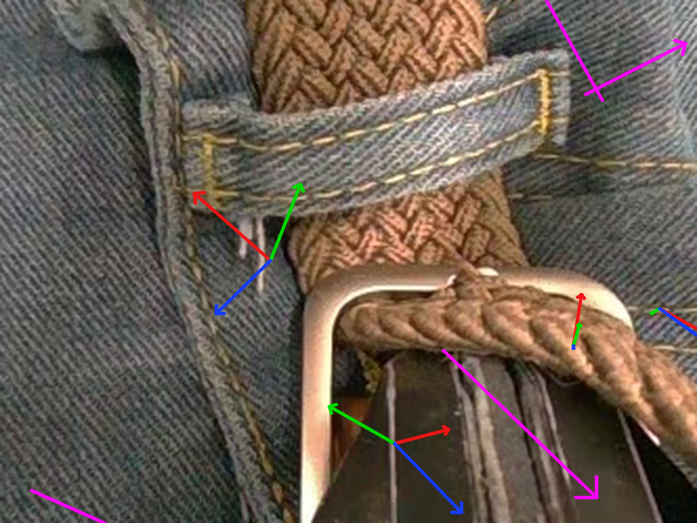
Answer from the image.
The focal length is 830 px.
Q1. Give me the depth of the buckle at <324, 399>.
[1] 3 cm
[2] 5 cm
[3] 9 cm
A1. 3

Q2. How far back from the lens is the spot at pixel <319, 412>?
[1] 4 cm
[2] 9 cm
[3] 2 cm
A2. 2

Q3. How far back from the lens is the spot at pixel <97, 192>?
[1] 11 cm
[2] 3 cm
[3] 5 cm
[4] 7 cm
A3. 1

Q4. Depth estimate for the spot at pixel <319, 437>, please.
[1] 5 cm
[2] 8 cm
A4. 2

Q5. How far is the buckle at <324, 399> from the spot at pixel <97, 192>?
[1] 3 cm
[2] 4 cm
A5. 2

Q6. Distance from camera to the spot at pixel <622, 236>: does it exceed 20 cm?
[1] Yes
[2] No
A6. 2

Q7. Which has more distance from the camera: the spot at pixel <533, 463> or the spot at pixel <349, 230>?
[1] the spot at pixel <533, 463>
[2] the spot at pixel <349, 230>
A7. 2

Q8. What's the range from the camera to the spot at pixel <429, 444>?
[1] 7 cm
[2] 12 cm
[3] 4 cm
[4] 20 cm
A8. 1

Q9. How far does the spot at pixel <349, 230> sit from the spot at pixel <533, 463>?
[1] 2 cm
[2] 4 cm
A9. 2

